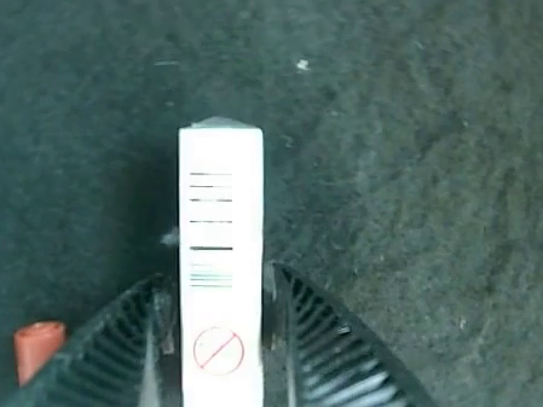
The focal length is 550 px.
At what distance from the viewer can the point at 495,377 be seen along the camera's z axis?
0.190 metres

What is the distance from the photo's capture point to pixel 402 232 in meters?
0.178

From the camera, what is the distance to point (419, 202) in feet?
0.586

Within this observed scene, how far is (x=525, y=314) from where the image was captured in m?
0.190

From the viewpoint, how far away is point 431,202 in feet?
0.589
